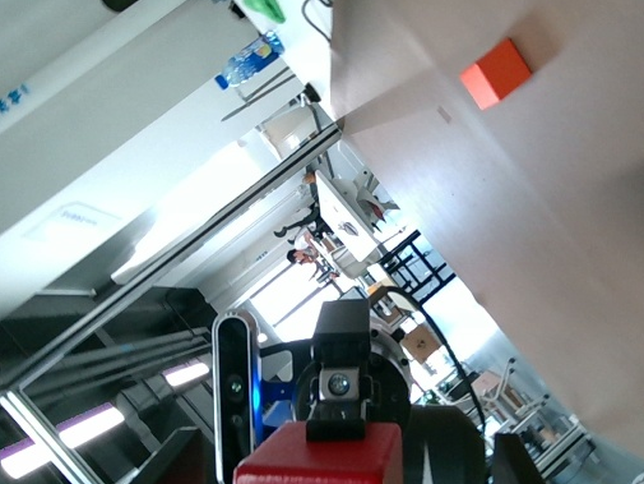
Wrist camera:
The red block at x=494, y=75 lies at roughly 0.514 metres from the camera.
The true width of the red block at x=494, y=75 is 0.064 metres.
